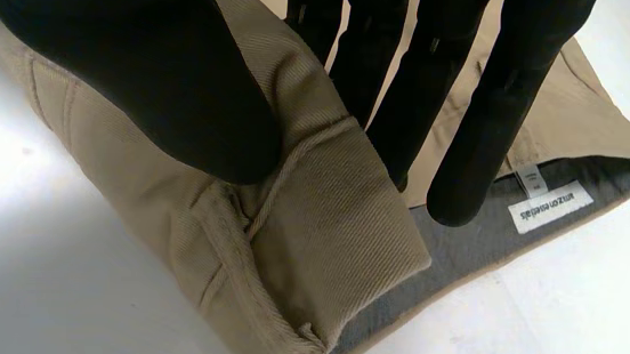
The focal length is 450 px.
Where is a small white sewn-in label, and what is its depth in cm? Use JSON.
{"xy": [548, 207], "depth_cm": 26.6}
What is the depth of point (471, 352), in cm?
20.6
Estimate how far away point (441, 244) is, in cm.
22.0
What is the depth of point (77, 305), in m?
0.14
